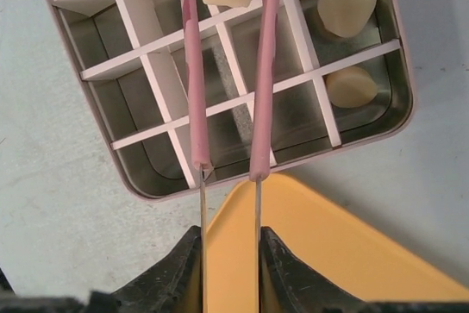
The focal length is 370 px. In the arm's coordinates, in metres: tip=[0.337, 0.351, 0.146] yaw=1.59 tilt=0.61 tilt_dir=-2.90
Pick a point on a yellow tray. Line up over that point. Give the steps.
Yellow tray: at (372, 268)
Going straight down, the gripper lands at: (260, 158)
Error right in the image ≈ 0.090 m
Error up in the image ≈ -0.087 m
Image right, in the arm's axes = (cos(yaw), sin(yaw)) = (cos(1.59), sin(1.59)) = (-0.019, 1.000)
Image up, in the arm's axes = (-sin(yaw), cos(yaw)) = (-1.000, -0.019)
Move = error right × image right + error up × image up = 0.090 × (-0.019, 1.000) + (-0.087) × (-1.000, -0.019) = (0.085, 0.092) m
Goal = tip + move = (0.337, 0.351) + (0.085, 0.092) = (0.422, 0.443) m
Length of the move = √(0.085² + 0.092²) = 0.125 m
Lined up already (within 0.02 m)? 0.125 ≥ 0.02, so no
